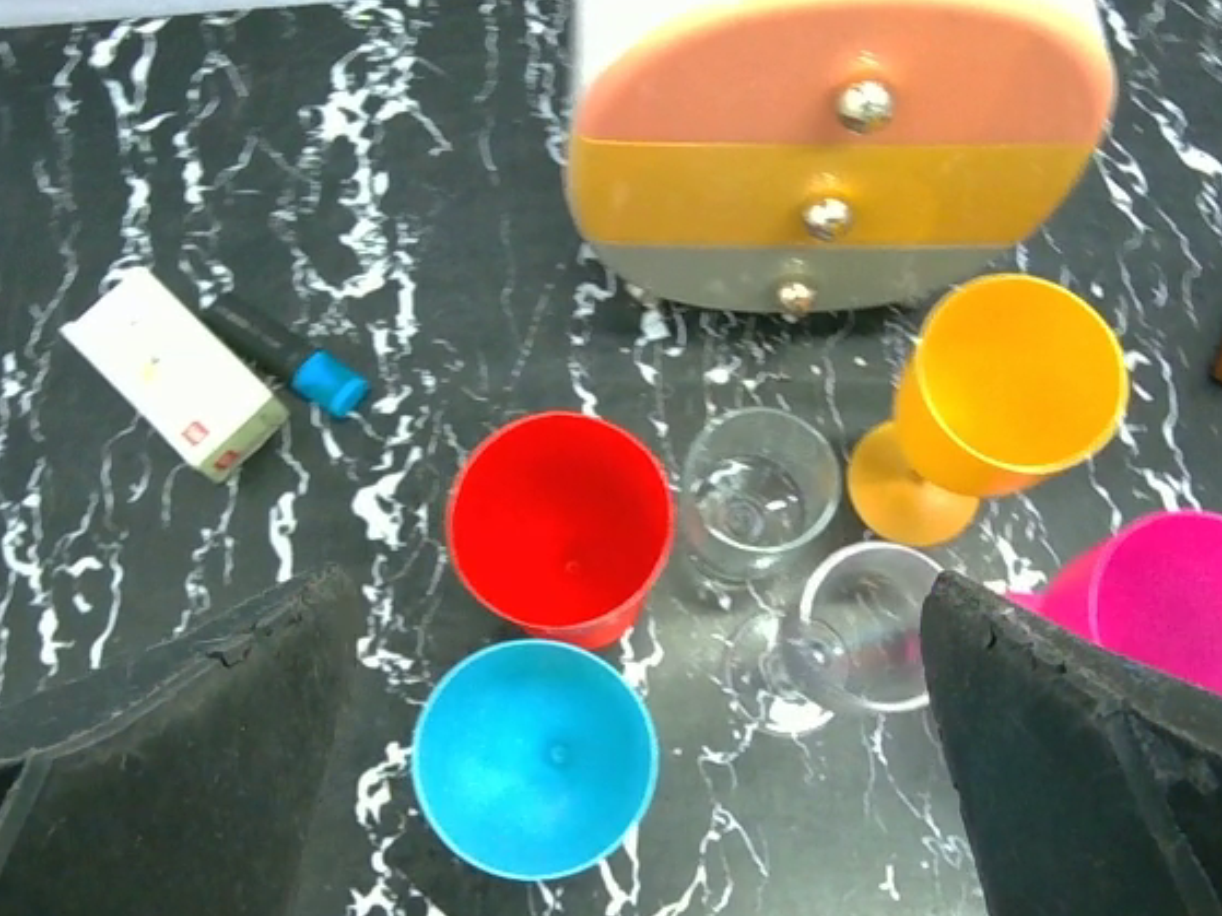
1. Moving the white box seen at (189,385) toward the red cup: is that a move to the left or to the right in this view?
right
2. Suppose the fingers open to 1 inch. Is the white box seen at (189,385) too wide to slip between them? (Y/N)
Y
